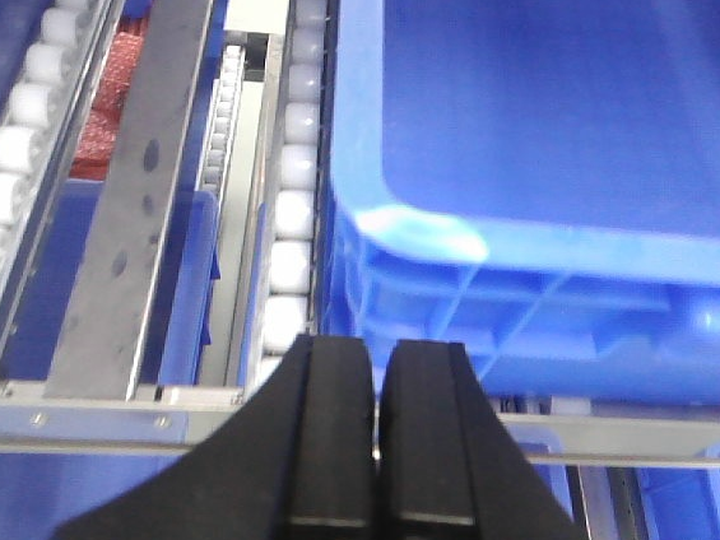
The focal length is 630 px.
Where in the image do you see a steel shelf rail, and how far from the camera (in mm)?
(110,415), 278 mm

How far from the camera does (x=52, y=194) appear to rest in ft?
1.22

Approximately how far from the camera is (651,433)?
0.32 m

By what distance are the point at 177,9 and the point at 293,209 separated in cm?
14.6

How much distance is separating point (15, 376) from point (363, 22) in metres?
0.24

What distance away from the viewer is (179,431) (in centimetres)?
29.9

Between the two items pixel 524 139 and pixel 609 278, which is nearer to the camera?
pixel 609 278

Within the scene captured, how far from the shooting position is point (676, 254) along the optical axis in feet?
0.58

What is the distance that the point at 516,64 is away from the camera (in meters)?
0.42

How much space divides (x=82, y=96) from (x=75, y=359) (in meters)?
0.20

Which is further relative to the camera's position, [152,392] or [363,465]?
[152,392]

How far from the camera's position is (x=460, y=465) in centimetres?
8.5

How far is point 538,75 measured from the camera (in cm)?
41.4

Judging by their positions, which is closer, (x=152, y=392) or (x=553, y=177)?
(x=152, y=392)

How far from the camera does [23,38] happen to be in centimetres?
38.2

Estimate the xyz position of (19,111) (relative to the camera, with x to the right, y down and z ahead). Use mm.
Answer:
(-196, -92, 363)

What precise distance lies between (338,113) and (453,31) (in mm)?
276

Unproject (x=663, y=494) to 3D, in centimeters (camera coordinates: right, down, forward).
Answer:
(34.0, 25.2, 72.3)
